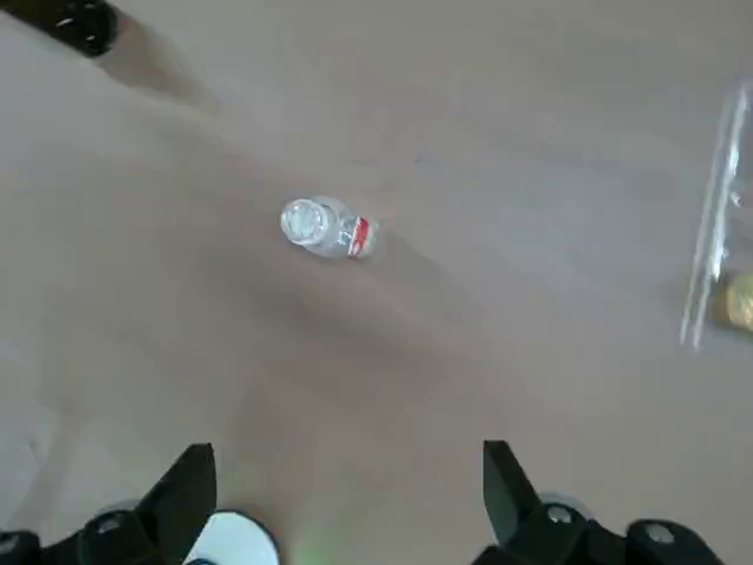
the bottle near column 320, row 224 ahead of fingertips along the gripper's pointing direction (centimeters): 28
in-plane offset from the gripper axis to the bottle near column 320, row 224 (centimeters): left 5, up 8
